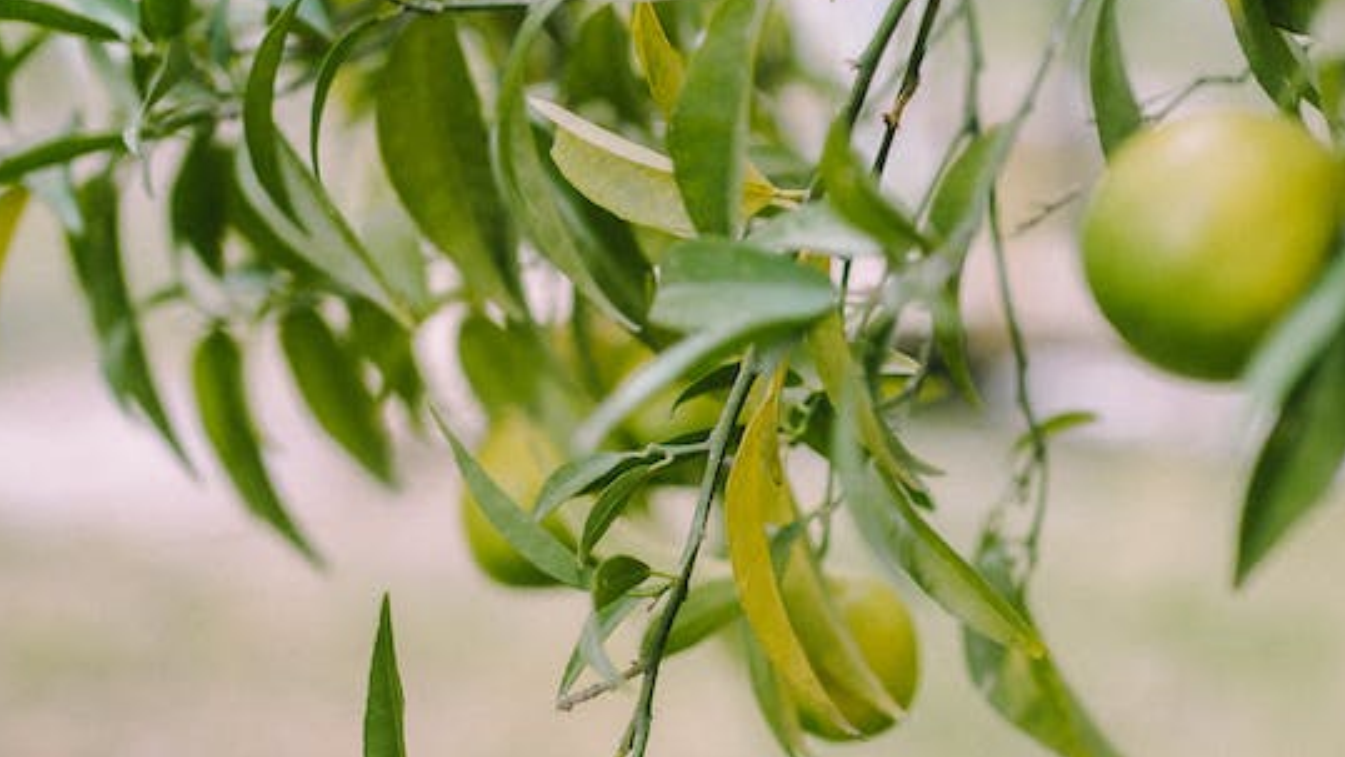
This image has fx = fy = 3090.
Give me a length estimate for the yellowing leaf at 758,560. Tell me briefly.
Estimated 3.5 inches.
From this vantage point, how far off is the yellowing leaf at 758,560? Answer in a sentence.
That's 32.4 inches.
